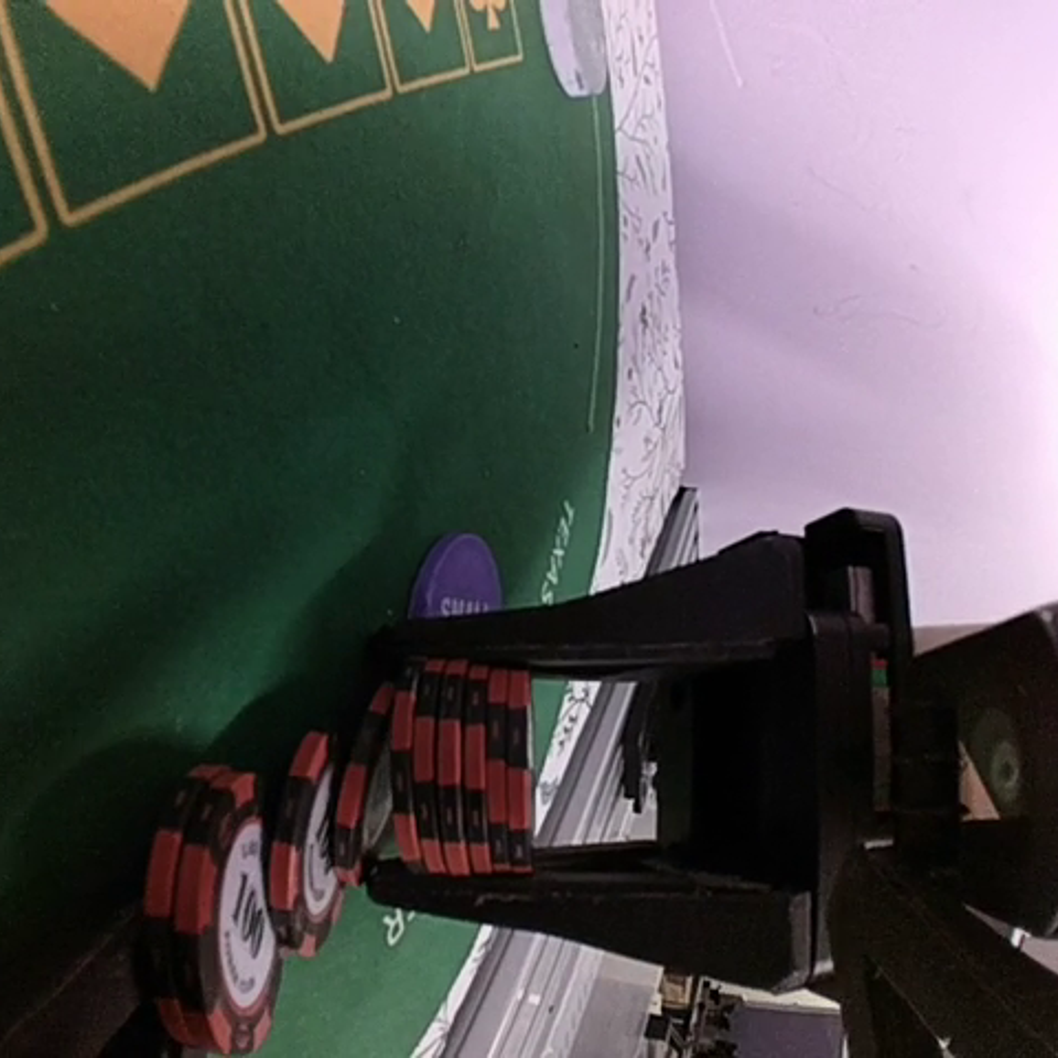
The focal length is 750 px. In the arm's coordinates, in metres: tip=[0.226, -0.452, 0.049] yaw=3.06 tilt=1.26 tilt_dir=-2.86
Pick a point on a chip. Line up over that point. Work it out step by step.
Chip: pixel (303, 887)
Where the gripper would land: (273, 837)
Offset right in the picture ~ -0.007 m (measured in the arm's xy plane; from this camera angle, the point appears right of the landing spot)
Offset up in the picture ~ -0.003 m
Picture right, in the arm's axes = (cos(yaw), sin(yaw)) = (cos(3.06), sin(3.06)) = (-0.997, 0.082)
Picture up, in the arm's axes = (-sin(yaw), cos(yaw)) = (-0.082, -0.997)
Move = offset right * picture right + offset up * picture up = -0.007 * (-0.997, 0.082) + (-0.003) * (-0.082, -0.997) = (0.007, 0.002) m
Goal = tip + move = (0.226, -0.452) + (0.007, 0.002) = (0.233, -0.450) m
Length of the move = sqrt(0.007**2 + 0.002**2) = 0.007 m
Lined up before the move (within 0.02 m)? 0.007 < 0.02, so yes
